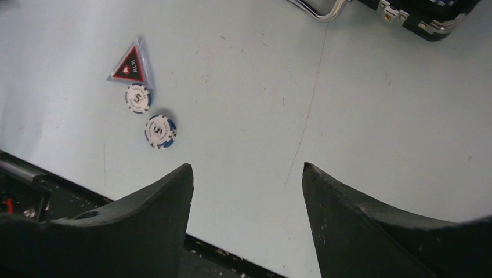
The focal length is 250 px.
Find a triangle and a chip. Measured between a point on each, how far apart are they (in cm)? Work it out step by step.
Triangle: at (129, 72), depth ≈ 33.1 cm
Chip: at (137, 95), depth ≈ 32.9 cm
Offset across the image ≈ 3.5 cm
Depth offset = 33.1 - 32.9 = 0.2 cm
Distance = √(offset across the image² + depth offset²) = √(3.5² + 0.2²) = 3.5 cm
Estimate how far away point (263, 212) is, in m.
0.280
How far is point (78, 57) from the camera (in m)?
0.369
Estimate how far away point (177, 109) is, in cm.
31.7
